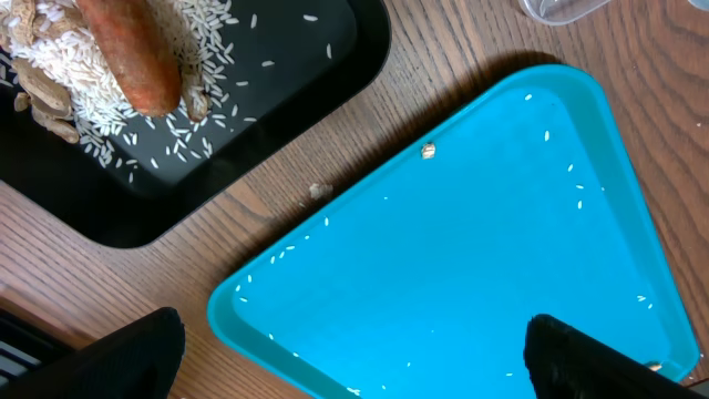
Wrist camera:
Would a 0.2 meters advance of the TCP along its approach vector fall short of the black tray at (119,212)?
no

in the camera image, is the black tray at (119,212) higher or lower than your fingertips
higher

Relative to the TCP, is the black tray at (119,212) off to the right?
no

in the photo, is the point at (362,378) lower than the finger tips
yes

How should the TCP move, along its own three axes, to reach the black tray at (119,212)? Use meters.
0.136 to the left, 0.024 down, 0.110 forward

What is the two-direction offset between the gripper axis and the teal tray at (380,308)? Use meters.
0.020 to the right, 0.133 down

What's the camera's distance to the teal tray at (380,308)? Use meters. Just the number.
0.289

